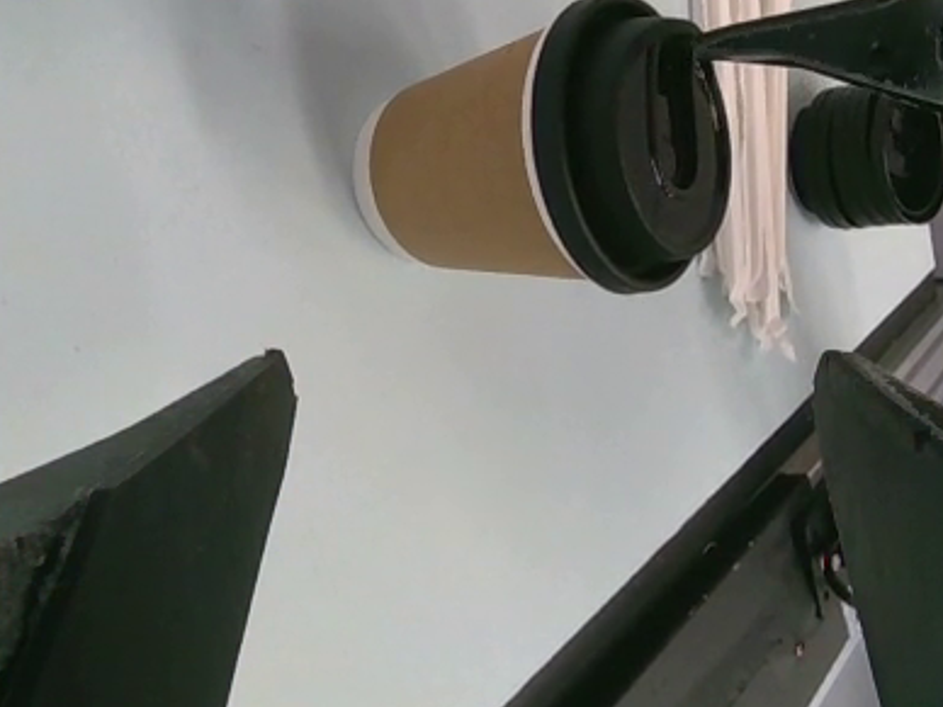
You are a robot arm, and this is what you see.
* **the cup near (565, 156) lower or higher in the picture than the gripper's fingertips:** higher
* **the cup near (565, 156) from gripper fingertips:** 11.5 centimetres
